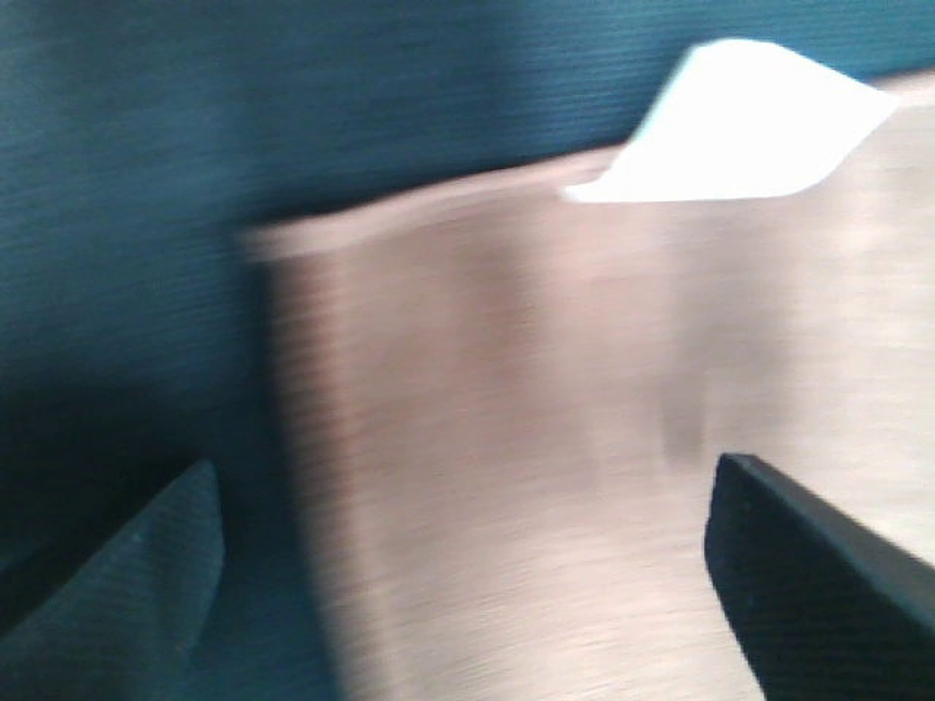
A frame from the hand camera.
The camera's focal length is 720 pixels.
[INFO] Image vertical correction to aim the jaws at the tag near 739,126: up
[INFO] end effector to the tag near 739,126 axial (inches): 0.8
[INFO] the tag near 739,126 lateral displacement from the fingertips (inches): right: 1.8
